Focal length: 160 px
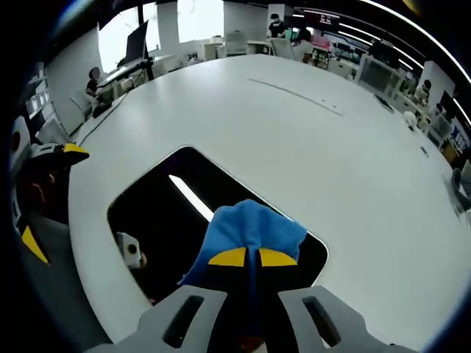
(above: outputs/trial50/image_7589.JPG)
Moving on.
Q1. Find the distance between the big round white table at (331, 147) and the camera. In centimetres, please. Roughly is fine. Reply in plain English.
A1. The camera sees the big round white table at (331, 147) at a depth of 22 cm.

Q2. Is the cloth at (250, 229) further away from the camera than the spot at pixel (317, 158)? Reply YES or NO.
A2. NO

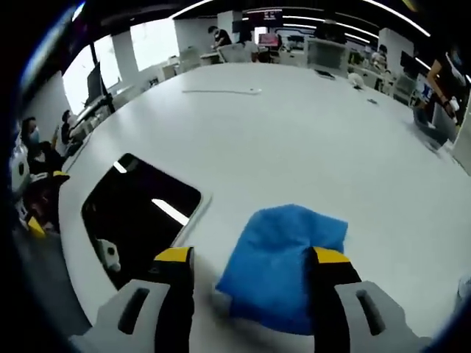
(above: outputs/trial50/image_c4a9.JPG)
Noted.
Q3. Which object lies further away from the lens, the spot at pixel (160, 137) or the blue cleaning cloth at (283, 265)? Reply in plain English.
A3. Between the spot at pixel (160, 137) and the blue cleaning cloth at (283, 265), the greater distance from the camera belongs to the spot at pixel (160, 137).

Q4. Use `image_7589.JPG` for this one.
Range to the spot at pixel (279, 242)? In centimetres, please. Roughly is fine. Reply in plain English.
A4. Seen from the camera, the spot at pixel (279, 242) lies at a depth of 11 cm.

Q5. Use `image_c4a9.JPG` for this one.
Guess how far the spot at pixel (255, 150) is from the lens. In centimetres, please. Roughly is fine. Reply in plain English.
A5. The camera's distance to the spot at pixel (255, 150) comes out to 21 cm.

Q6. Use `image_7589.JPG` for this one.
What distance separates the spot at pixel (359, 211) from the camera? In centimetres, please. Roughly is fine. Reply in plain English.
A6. The camera depth at the spot at pixel (359, 211) is 15 cm.

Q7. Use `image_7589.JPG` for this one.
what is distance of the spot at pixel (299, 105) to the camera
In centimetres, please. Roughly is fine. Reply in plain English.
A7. Relative to the camera, the spot at pixel (299, 105) sits at a depth of 30 cm.

